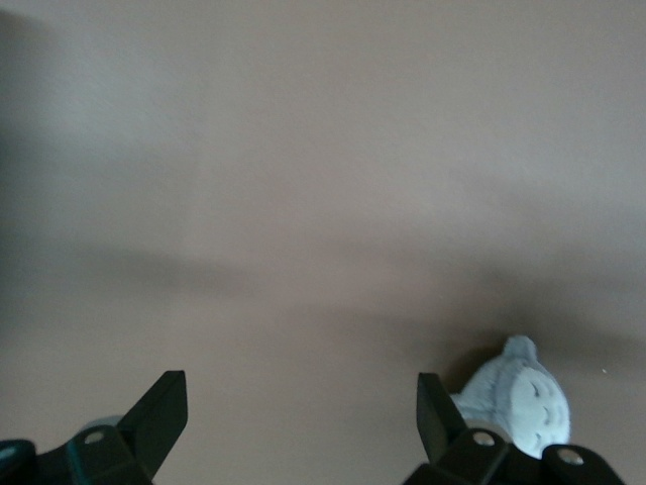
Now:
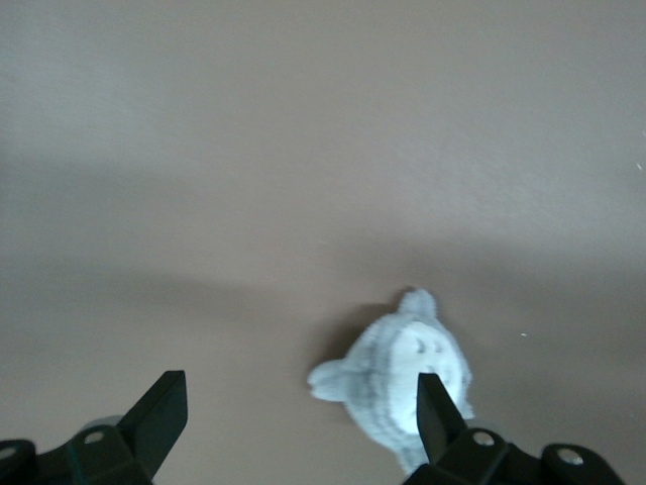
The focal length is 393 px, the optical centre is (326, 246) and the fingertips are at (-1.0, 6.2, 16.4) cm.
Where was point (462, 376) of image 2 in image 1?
[570, 415]
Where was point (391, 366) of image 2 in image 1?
[512, 408]
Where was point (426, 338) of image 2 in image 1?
[538, 383]
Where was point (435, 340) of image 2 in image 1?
[546, 384]
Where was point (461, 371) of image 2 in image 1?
[568, 410]
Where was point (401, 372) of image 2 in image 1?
[522, 413]
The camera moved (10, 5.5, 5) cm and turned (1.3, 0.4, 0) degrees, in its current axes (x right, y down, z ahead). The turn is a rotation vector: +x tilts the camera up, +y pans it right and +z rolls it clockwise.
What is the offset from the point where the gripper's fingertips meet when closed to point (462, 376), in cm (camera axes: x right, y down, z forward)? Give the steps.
In image 1: (570, 415)
Lens distortion: small
Without the rotation = (570, 415) rotated by (-1.3, -0.4, 0) degrees = (569, 425)
Parallax in x = 569 - 462 = 107 px
Pixels from centre = 569 - 326 = 243 px
Depth = (focal length · move right - pixels from centre · move ahead) / parallax = (393 · 10 - 243 · 5) / 107 = (3930 - 1215) / 107 = 2715 / 107 = 25.4 cm
Right of the camera = (x - centre x) · depth / focal length = (462 - 326) · 25.4 / 393 = 8.8 cm
Down from the camera = (y - centre y) · depth / focal length = (376 - 246) · 25.4 / 393 = 8.4 cm
Offset = (right, down, depth) - fingertips = (8.8, 8.4, 25.4) - (-1.0, 6.2, 16.4) = (9.8, 2.2, 9.0) cm
Would closing now pinch that exact spot? no
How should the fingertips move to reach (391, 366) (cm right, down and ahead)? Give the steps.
In image 1: (512, 408)
Lens distortion: small
Without the rotation = (512, 408) rotated by (-1.3, -0.4, 0) degrees = (510, 418)
Parallax in x = 510 - 391 = 119 px
Pixels from centre = 510 - 326 = 184 px
Depth = (focal length · move right - pixels from centre · move ahead) / parallax = (393 · 10 - 184 · 5) / 119 = (3930 - 920) / 119 = 3010 / 119 = 25.3 cm
Right of the camera = (x - centre x) · depth / focal length = (391 - 326) · 25.3 / 393 = 4.2 cm
Down from the camera = (y - centre y) · depth / focal length = (366 - 246) · 25.3 / 393 = 7.7 cm
Offset = (right, down, depth) - fingertips = (4.2, 7.7, 25.3) - (-1.0, 6.2, 16.4) = (5.2, 1.5, 8.9) cm
Would closing now pinch that exact spot? no
